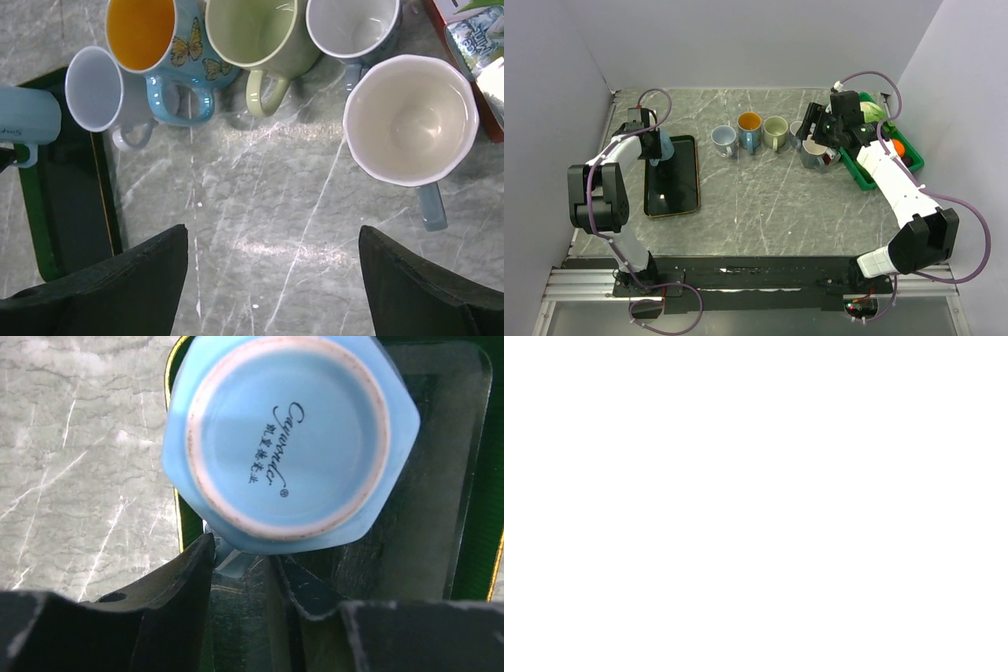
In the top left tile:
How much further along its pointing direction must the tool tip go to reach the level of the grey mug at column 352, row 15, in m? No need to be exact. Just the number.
0.24
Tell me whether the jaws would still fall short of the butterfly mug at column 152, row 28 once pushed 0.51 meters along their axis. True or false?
False
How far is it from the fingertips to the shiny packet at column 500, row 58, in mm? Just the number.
225
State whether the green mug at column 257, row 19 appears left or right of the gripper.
left
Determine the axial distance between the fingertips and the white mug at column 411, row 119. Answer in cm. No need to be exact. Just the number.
17
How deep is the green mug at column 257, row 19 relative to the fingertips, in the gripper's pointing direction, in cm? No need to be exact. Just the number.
27
